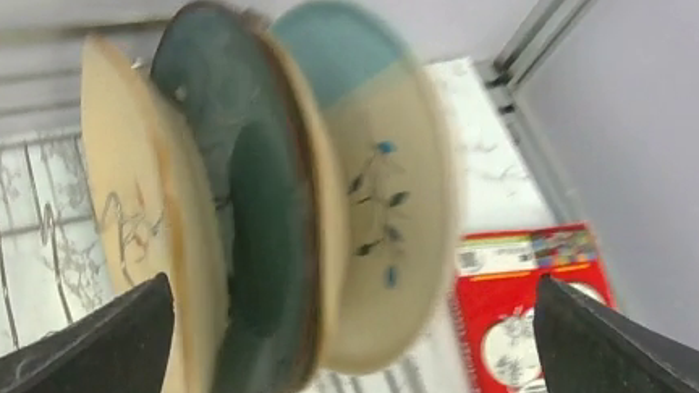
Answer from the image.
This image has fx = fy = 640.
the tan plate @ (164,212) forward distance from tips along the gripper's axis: 7.7 cm
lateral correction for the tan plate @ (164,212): left by 7.4 cm
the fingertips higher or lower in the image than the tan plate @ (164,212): lower
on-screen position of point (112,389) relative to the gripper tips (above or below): below
